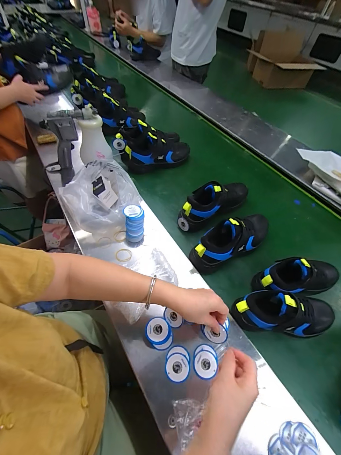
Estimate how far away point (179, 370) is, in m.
0.399
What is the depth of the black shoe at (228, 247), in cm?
56.4
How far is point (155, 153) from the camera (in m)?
0.746
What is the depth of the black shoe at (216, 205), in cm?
65.0
